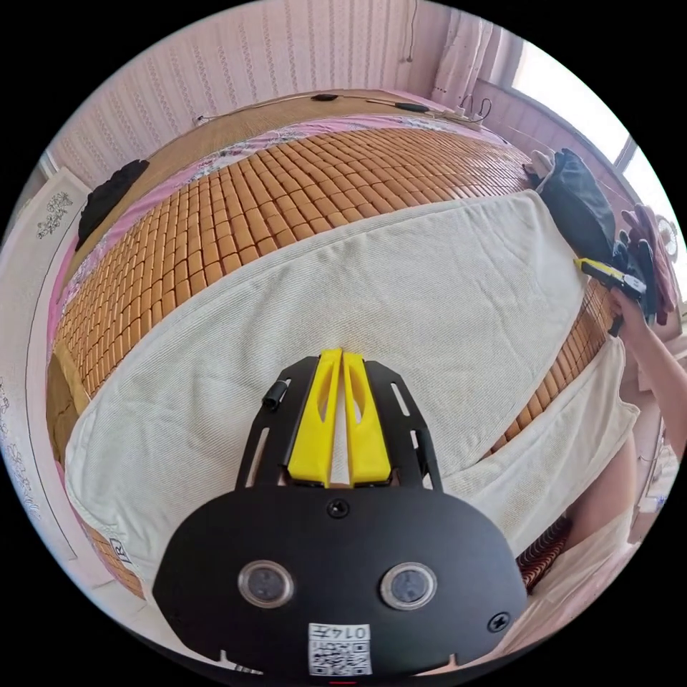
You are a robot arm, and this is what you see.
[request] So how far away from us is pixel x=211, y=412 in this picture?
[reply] 16.4 cm from the camera.
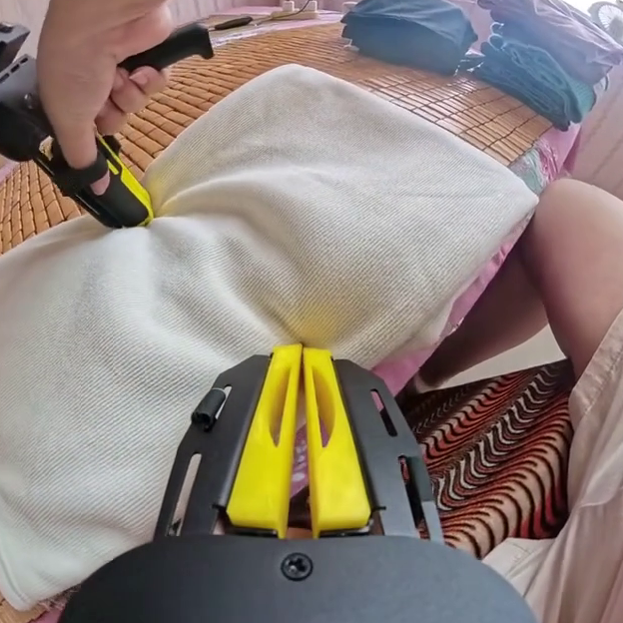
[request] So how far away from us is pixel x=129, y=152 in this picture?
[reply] 33.0 cm from the camera.
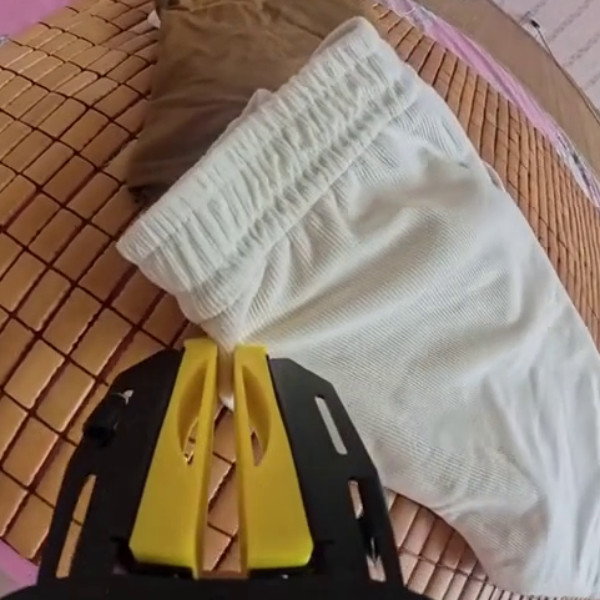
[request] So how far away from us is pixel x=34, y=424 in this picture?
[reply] 15.4 cm from the camera.
